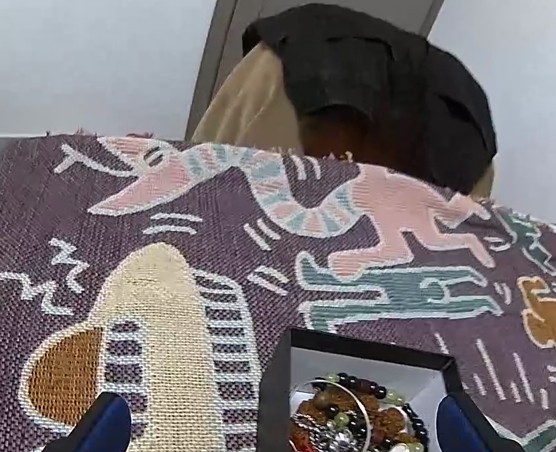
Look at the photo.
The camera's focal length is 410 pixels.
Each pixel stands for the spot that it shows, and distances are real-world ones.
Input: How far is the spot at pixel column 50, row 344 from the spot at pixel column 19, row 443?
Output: 6.5 centimetres
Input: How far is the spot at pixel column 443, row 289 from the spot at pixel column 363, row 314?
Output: 10.9 centimetres
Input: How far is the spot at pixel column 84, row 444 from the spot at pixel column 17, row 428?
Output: 13.5 centimetres
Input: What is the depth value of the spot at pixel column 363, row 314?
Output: 31.1 centimetres
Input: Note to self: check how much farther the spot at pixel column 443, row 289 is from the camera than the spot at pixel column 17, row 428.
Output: 20.4 centimetres
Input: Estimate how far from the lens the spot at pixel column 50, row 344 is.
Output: 21.1 centimetres
